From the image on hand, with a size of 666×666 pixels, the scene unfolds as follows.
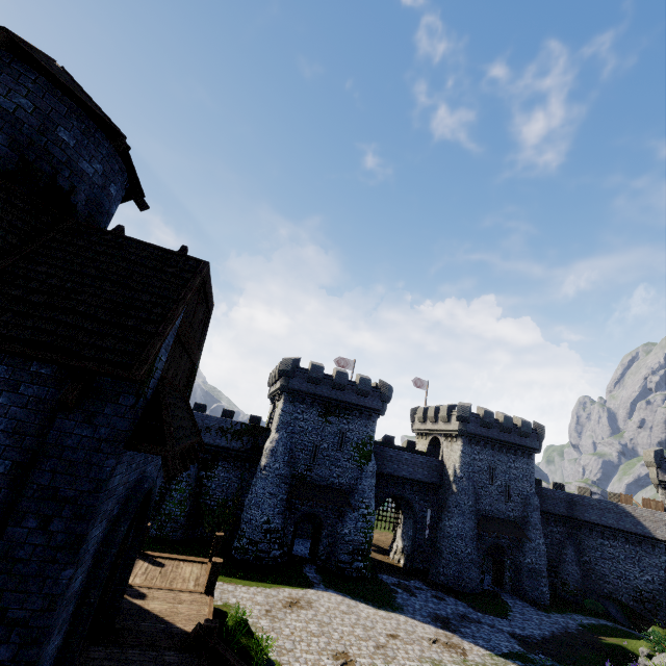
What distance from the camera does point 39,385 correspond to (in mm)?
5312

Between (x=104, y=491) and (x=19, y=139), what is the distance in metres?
7.40

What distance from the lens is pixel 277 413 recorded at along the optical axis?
32250 millimetres

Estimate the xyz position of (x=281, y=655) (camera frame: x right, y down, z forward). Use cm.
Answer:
(-241, 1505, 1556)

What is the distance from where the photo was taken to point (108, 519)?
6074 mm

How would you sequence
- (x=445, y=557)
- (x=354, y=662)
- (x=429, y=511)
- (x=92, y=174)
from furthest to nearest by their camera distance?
1. (x=429, y=511)
2. (x=445, y=557)
3. (x=354, y=662)
4. (x=92, y=174)

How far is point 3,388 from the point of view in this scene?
204 inches

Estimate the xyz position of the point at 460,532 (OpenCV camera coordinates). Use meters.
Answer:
(12.43, 19.43, 32.47)

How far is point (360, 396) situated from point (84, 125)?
95.4 ft

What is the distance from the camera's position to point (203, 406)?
35688 millimetres

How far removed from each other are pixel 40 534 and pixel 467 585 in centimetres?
3720

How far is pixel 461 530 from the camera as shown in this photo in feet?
107

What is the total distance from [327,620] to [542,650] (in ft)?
50.0

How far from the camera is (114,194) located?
947 cm

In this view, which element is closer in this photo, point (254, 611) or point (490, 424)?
point (254, 611)

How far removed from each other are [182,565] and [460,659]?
16565 millimetres

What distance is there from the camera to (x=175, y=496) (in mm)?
28453

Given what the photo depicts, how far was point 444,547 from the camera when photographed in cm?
3269

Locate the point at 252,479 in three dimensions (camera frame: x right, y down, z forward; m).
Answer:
(-7.72, 13.99, 31.86)

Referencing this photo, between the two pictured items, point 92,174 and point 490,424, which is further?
point 490,424

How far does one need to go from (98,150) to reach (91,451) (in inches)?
299

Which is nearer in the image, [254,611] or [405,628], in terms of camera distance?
[254,611]

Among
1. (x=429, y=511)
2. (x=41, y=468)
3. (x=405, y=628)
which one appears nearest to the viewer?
(x=41, y=468)
